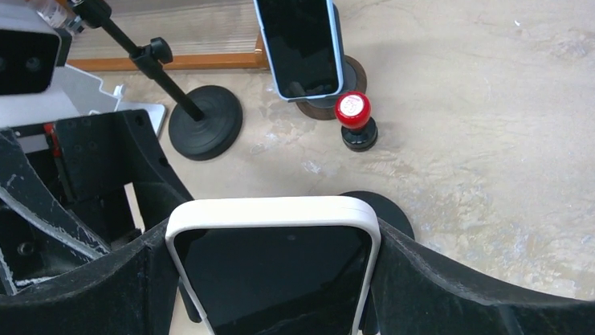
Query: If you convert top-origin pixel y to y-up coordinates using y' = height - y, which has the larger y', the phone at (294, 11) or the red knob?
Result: the phone
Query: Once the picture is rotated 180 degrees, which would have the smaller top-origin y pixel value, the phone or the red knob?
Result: the red knob
